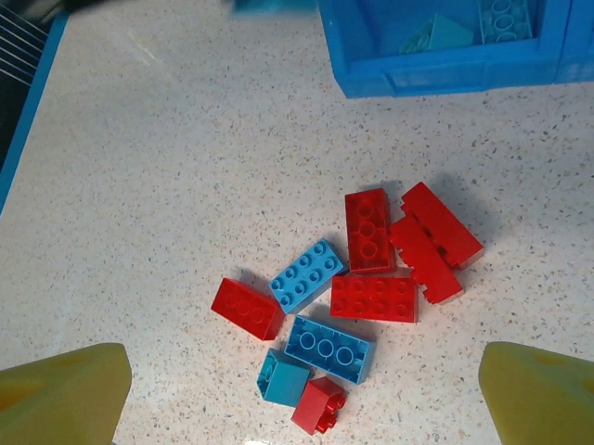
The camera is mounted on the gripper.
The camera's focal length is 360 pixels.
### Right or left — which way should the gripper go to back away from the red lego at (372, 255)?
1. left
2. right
1

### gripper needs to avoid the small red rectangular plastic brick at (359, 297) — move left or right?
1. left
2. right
1

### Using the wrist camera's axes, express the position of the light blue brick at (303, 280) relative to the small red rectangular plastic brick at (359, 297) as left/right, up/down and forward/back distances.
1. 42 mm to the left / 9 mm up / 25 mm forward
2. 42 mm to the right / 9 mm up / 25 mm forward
1

